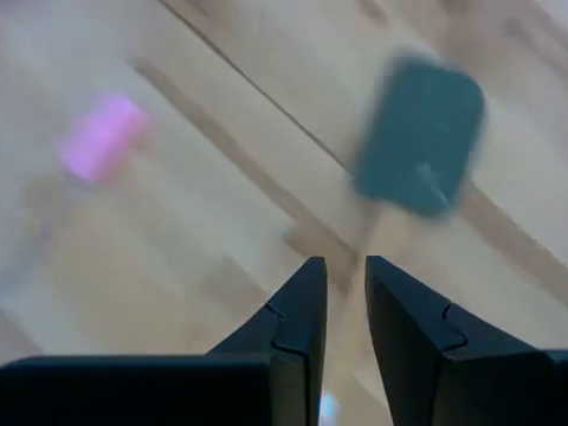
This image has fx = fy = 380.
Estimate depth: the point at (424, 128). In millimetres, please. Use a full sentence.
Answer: From the lens, the point at (424, 128) is about 215 millimetres away.
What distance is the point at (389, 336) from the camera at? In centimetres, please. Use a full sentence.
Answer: Looking through the camera, the point at (389, 336) is about 8.3 centimetres away.
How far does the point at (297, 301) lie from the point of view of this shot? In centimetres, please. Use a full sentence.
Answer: From the viewpoint of this photo, the point at (297, 301) is 7.7 centimetres away.
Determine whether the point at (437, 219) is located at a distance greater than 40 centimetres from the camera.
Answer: No
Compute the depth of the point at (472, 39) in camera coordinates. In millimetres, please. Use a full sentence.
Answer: Relative to the camera, the point at (472, 39) sits at a depth of 217 millimetres.
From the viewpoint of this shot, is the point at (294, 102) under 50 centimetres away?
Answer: Yes
